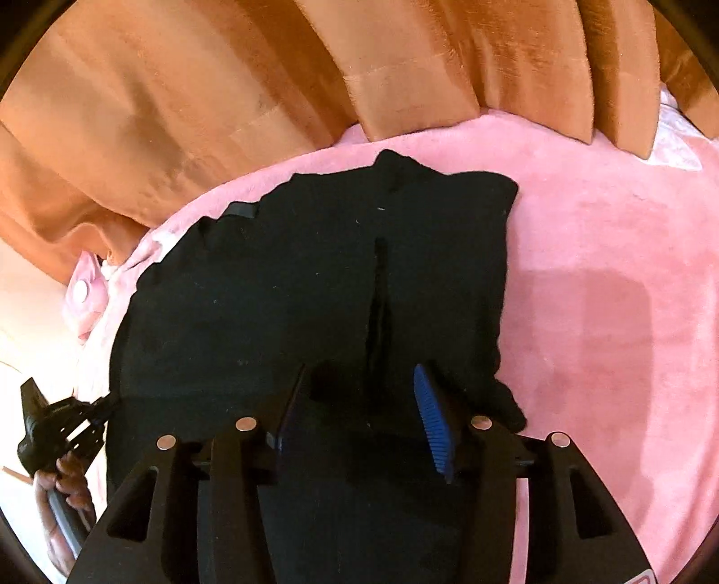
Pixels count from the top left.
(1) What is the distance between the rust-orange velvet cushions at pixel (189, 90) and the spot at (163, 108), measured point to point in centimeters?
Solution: 4.4
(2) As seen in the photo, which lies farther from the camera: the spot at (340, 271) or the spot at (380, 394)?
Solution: spot at (340, 271)
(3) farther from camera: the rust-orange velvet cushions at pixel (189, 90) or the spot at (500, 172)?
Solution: rust-orange velvet cushions at pixel (189, 90)
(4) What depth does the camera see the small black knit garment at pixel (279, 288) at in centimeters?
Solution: 16.7
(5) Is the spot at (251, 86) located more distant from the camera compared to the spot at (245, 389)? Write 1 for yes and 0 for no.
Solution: 1
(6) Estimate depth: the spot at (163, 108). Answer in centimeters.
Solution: 19.1
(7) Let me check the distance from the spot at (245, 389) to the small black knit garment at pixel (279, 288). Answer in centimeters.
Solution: 6.5
